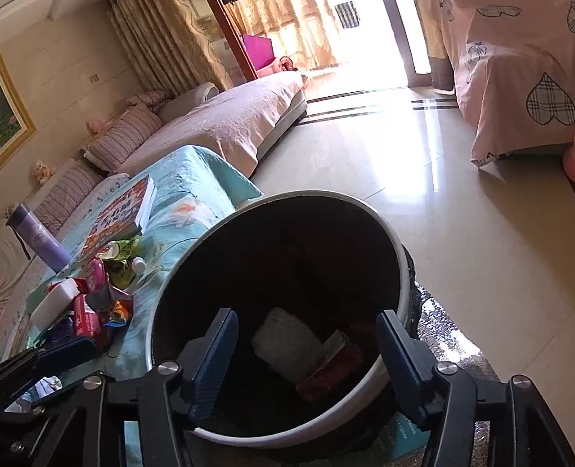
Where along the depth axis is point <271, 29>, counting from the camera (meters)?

2.88 m from the camera.

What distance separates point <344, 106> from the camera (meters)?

Somewhere near 1.82 m.

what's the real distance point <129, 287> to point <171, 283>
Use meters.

Around 0.12 m.

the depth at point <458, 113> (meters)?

It's roughly 1.22 m from the lens.

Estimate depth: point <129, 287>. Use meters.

I'd say 0.31 m.

